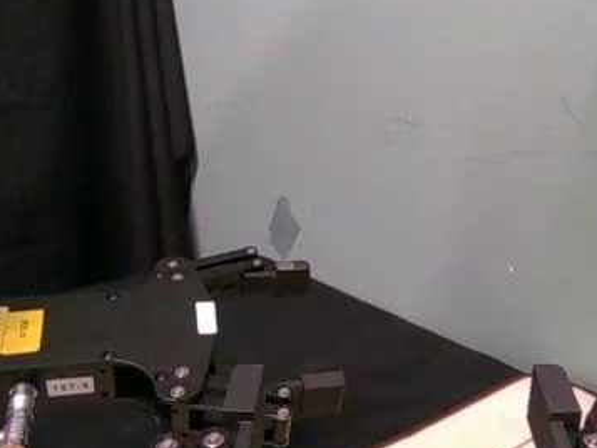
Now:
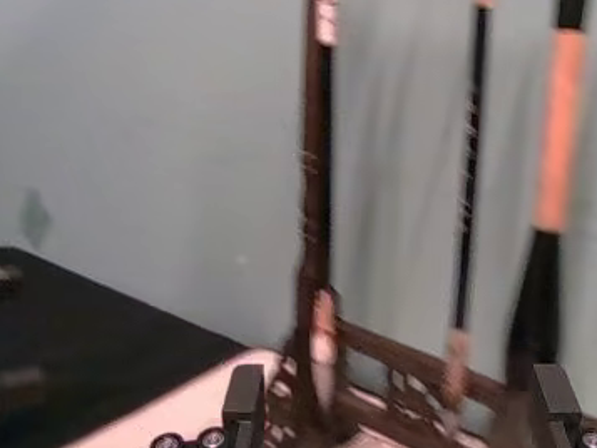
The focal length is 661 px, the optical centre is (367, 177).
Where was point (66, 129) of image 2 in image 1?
[315, 137]
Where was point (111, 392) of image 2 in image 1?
[379, 409]
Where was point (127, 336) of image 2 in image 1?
[386, 350]
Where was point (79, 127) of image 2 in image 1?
[329, 134]
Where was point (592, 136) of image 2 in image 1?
out of view
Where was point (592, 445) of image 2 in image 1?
on the gripper
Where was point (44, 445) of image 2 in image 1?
out of view
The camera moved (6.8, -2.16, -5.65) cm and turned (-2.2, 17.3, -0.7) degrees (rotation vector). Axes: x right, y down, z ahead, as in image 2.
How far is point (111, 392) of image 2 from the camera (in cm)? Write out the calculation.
In image 1: (379, 409)
Lens distortion: small
With the camera's turn undone = (379, 409) rotated by (2.2, -17.3, 0.7) degrees = (173, 389)
Disparity in x = 173 - 111 = 62 px
Pixels from centre = 173 - 367 = -194 px
Depth = (focal length × move right - pixels from centre × move ahead) / disparity = (661 × 6.8 - (-194) × (-5.65)) / 62 = (4494.8 - 1096.1) / 62 = 3398.7 / 62 = 54.8 cm
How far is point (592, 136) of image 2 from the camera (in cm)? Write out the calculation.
In image 1: out of view, so can't triangulate
Depth by eye ≈ 39.3 cm
